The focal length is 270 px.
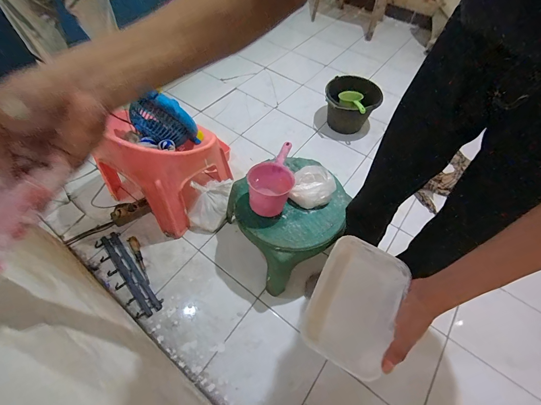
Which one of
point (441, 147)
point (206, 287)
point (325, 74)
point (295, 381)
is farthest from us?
point (325, 74)

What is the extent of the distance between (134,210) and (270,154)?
67.8 centimetres

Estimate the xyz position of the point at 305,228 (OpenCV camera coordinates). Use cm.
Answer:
(10.9, 8.2, 83.2)

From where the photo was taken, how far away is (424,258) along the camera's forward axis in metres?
0.59

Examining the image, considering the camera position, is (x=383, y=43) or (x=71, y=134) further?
(x=383, y=43)

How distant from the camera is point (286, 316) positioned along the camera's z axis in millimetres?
931

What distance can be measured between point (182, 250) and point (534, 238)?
99.4 centimetres

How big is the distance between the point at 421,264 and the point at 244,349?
61.2cm

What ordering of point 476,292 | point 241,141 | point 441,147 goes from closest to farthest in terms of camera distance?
point 476,292, point 441,147, point 241,141

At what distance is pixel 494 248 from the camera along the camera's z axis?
1.150ft

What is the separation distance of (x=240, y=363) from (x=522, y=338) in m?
1.01

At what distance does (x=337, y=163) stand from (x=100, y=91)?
1.26m

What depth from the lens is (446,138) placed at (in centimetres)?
54.5

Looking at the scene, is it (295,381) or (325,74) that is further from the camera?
(325,74)

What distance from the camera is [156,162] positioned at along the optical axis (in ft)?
2.75

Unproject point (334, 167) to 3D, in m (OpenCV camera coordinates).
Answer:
(0.334, -0.183, 1.387)

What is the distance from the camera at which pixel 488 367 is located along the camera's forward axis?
0.86 meters

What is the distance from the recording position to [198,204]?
1.03 m

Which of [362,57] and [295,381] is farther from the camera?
[362,57]

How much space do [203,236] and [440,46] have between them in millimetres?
924

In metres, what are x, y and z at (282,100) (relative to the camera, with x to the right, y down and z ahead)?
(0.070, -0.602, 1.567)

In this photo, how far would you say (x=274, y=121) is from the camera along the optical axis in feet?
4.70

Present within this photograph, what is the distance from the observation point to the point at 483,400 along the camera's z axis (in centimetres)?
80.7
